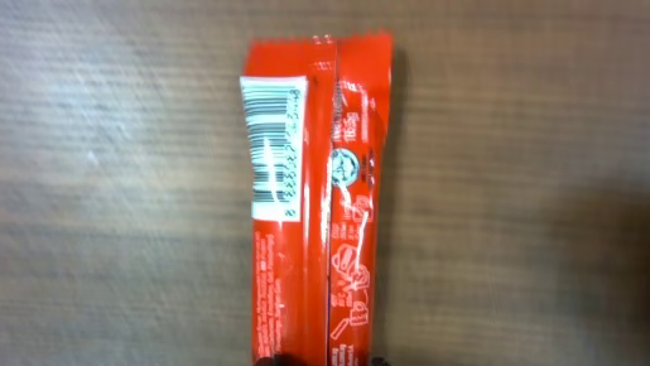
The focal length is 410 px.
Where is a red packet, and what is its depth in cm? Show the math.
Pixel: (317, 81)
Opposite edges: (254, 242), (374, 242)
Apparent size = 374 - 254 = 120 px
Physical size ~ 2.6 cm
Distance = focal length * physical size / apparent size = 410 * 2.6 / 120 = 8.9 cm
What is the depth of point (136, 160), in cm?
10.4
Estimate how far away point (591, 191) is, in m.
0.097
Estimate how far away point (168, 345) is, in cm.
10.7
